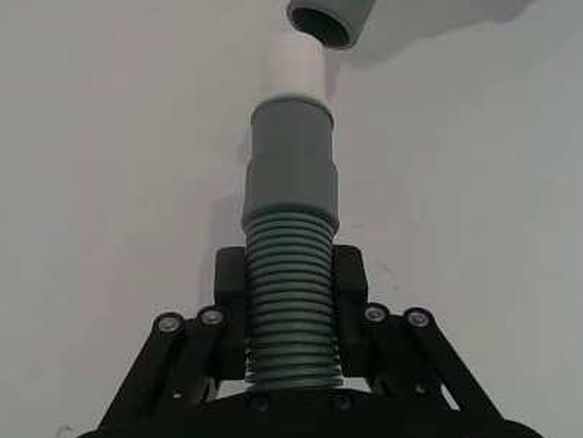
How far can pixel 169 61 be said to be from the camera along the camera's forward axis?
272 mm

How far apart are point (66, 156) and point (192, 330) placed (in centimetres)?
15.3

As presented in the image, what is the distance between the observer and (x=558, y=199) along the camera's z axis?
0.219 m

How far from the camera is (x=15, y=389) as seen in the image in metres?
0.203

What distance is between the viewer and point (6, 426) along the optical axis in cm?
19.7

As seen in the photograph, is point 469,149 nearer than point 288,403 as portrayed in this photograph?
No

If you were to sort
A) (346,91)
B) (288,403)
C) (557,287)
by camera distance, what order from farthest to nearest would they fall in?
(346,91), (557,287), (288,403)

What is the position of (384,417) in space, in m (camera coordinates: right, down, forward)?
(0.017, 0.035, 0.106)

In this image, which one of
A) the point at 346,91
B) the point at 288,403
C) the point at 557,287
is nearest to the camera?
the point at 288,403

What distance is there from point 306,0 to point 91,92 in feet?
0.441

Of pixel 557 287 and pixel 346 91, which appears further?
pixel 346 91

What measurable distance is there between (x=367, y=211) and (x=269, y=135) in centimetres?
7.9

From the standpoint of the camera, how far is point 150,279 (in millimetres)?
219

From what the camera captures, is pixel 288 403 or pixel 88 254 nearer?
pixel 288 403

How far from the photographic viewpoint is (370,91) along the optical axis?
252mm

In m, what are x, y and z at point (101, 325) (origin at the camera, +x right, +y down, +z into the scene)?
(-0.070, 0.039, 0.212)

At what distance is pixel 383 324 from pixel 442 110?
13.4cm

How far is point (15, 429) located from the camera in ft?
0.646

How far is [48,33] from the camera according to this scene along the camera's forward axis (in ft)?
0.951

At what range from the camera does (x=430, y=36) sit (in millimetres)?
262

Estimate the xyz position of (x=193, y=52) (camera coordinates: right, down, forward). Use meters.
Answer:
(-0.046, -0.079, 0.273)

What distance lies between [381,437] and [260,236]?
6.0 cm

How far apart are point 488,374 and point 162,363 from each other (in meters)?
0.117
